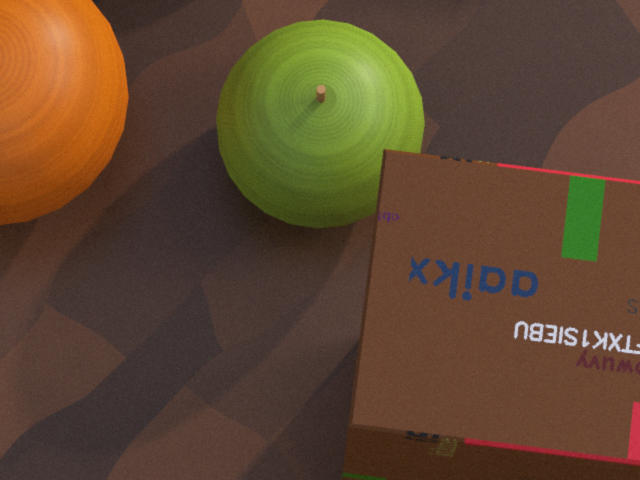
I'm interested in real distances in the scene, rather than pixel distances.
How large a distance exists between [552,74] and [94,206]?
146 mm

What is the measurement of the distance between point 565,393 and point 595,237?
0.035 metres

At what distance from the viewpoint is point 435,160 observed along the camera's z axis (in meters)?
0.597

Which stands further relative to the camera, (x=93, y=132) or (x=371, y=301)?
(x=93, y=132)

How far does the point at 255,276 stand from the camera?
82.4cm

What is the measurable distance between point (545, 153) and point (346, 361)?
3.48 inches

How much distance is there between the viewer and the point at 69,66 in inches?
30.30

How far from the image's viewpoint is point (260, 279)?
82.3cm

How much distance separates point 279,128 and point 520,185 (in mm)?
191

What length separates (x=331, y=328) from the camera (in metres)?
0.820

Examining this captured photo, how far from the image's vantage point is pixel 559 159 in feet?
2.730

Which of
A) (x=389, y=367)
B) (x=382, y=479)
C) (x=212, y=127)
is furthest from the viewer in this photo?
(x=212, y=127)

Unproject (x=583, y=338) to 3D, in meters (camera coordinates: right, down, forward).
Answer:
(0.057, 0.021, 0.589)

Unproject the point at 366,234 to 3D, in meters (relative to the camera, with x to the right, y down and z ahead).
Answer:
(0.014, -0.002, 0.827)

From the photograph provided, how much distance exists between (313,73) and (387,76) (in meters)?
0.022

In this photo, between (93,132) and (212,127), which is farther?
(212,127)

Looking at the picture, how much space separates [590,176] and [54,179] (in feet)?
0.738

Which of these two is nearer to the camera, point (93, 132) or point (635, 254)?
point (635, 254)

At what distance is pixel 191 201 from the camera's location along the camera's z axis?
2.718 ft

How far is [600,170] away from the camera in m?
0.831

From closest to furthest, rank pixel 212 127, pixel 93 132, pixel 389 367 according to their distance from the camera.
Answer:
pixel 389 367 → pixel 93 132 → pixel 212 127

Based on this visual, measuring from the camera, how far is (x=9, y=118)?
763 millimetres

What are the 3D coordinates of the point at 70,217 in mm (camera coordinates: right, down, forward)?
(-76, -7, 827)
